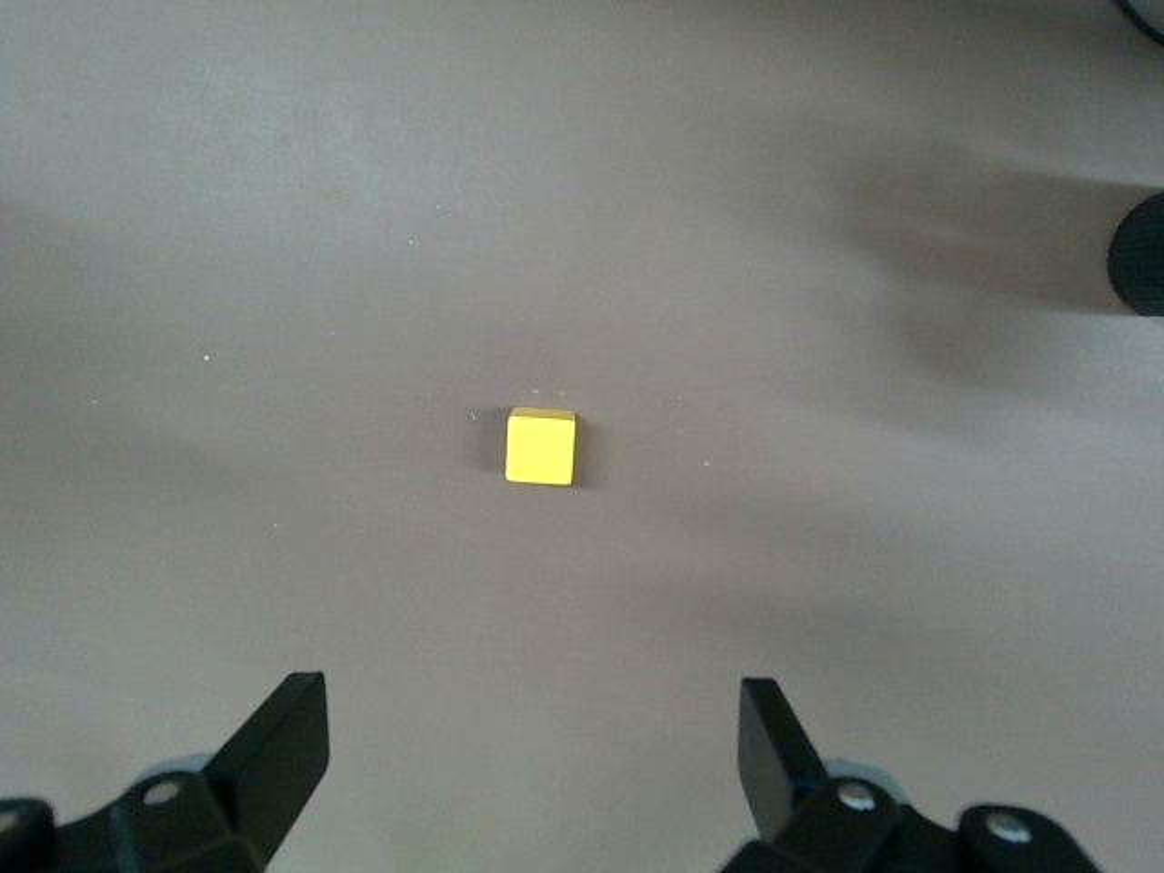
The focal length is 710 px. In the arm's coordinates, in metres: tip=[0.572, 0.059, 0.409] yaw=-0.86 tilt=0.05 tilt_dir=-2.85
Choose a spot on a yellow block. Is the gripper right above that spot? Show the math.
Yellow block: at (539, 444)
Going straight down, the gripper lands at: (578, 430)
Offset right in the picture ≈ -0.028 m
Offset up in the picture ≈ -0.002 m
Picture right, in the arm's axes = (cos(yaw), sin(yaw)) = (cos(-0.86), sin(-0.86)) = (0.652, -0.758)
Picture up, in the arm's axes = (-sin(yaw), cos(yaw)) = (0.758, 0.652)
Move = offset right * picture right + offset up * picture up = -0.028 * (0.652, -0.758) + (-0.002) * (0.758, 0.652) = (-0.020, 0.020) m
Target = tip + move = (0.572, 0.059) + (-0.020, 0.020) = (0.552, 0.079) m
Length of the move = sqrt((-0.020)^2 + 0.020^2) = 0.028 m
Lined up (within 0.02 m)? 0.028 >= 0.02, so no
